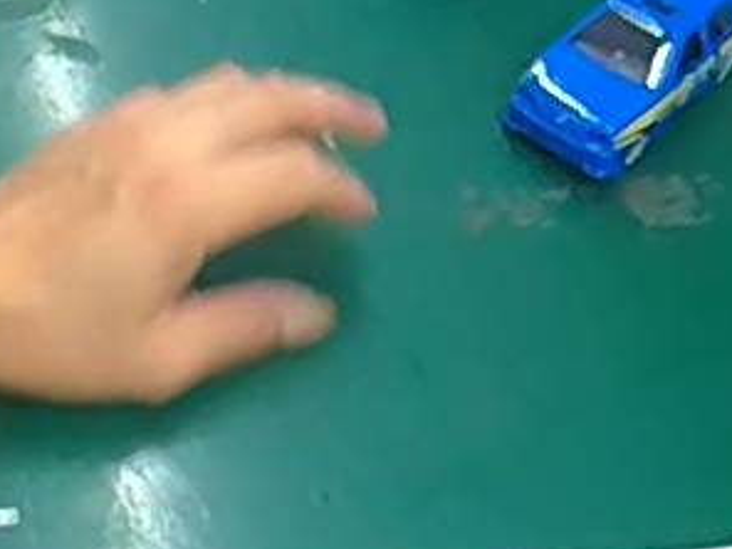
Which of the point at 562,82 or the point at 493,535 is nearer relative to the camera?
the point at 493,535

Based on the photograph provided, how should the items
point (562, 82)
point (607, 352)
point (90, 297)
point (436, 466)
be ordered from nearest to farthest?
point (90, 297)
point (436, 466)
point (607, 352)
point (562, 82)

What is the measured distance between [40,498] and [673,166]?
0.292 metres

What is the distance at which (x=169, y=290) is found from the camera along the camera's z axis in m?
0.434

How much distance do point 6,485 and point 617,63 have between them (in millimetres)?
294

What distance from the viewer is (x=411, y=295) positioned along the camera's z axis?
1.667ft

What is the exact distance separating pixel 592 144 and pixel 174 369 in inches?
8.10

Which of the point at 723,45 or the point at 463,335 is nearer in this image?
the point at 463,335

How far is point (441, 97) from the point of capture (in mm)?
594

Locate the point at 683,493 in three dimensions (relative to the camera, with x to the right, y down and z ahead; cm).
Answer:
(10.3, 7.2, 48.3)

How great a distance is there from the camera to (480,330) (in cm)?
50.8

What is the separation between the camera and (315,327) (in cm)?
48.5

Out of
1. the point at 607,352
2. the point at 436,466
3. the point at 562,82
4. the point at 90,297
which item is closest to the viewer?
the point at 90,297

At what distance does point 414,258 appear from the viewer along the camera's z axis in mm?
519

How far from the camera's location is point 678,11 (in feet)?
1.906

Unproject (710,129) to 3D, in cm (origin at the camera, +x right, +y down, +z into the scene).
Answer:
(14.1, -6.0, 60.3)

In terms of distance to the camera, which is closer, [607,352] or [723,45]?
[607,352]

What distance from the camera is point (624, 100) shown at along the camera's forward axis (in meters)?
0.572

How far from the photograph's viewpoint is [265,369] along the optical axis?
47.8 centimetres

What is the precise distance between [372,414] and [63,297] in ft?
0.374

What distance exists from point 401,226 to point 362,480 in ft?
0.357

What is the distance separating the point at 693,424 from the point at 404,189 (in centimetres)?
13.3

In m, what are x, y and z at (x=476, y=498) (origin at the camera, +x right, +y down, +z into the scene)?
(0.035, 0.072, 0.466)
